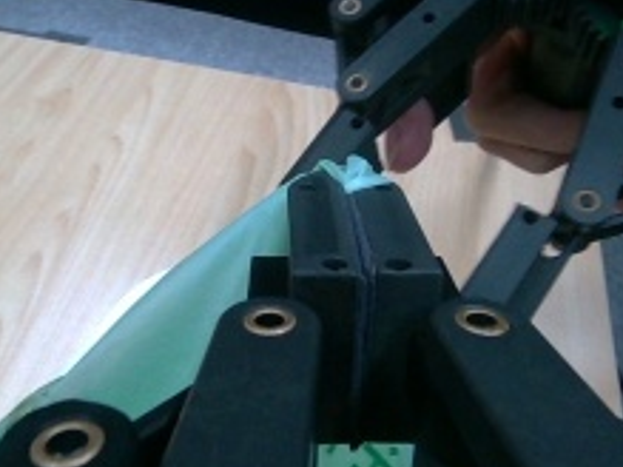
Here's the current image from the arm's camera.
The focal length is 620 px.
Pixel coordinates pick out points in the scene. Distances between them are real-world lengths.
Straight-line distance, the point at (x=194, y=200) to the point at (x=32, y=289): 11.8 centimetres.
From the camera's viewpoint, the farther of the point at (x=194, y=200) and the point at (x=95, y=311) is the point at (x=194, y=200).
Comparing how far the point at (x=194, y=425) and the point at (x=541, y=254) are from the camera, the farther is the point at (x=541, y=254).
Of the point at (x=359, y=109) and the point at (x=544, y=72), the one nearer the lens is the point at (x=359, y=109).
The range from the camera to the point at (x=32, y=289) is 36.4 centimetres.
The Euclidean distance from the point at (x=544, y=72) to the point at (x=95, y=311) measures 27.6 centimetres.
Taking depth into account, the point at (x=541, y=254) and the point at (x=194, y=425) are 9.5 centimetres apart.
